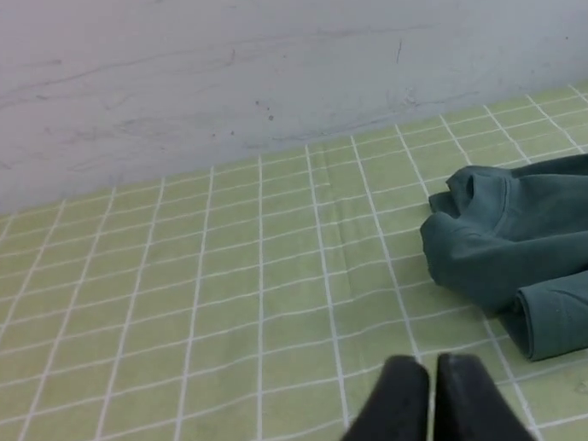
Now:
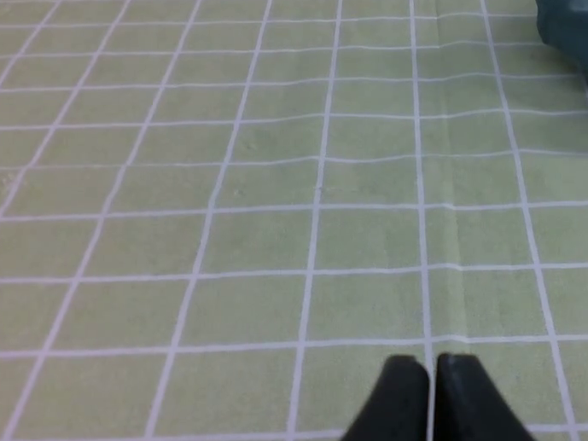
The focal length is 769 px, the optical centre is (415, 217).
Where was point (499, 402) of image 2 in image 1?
on the gripper
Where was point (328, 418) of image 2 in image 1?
out of view
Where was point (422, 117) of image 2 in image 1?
[345, 375]
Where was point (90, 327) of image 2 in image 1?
out of view
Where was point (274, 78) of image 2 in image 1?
[208, 365]
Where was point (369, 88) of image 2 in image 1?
[294, 357]
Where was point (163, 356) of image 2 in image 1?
out of view
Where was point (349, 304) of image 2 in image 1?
out of view
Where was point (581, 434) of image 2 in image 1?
out of view
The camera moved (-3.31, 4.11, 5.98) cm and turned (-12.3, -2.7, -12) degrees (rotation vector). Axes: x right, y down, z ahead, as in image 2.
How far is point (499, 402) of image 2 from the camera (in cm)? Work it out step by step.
Match in image 1: it moves with the camera, so can't triangulate
Depth ≈ 9.6 cm
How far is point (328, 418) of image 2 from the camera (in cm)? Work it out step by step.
Match in image 1: out of view, so can't triangulate
Depth ≈ 26.5 cm
